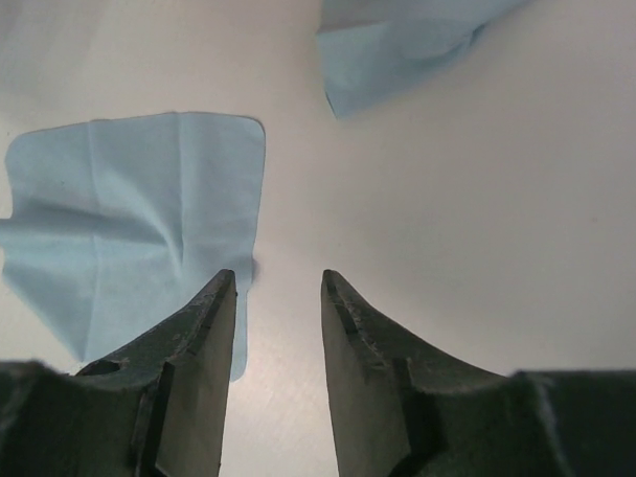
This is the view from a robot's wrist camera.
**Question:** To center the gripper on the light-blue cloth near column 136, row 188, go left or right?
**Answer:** Left.

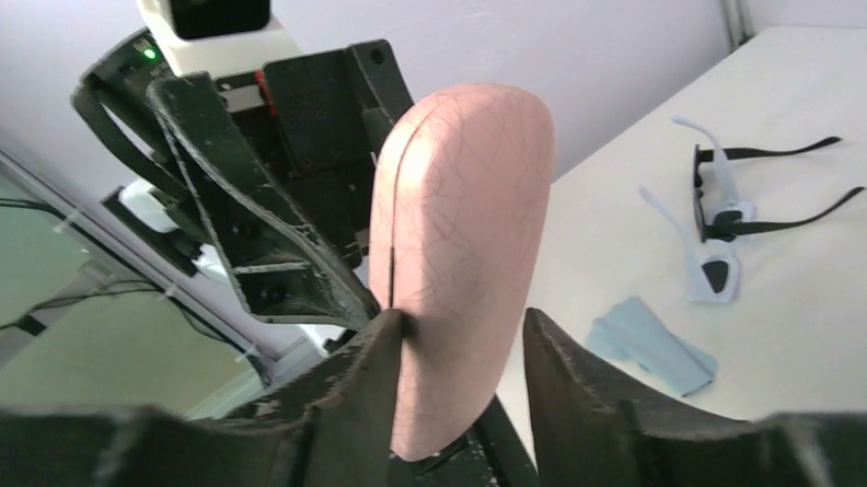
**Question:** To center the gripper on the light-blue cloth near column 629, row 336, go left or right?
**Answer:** Right.

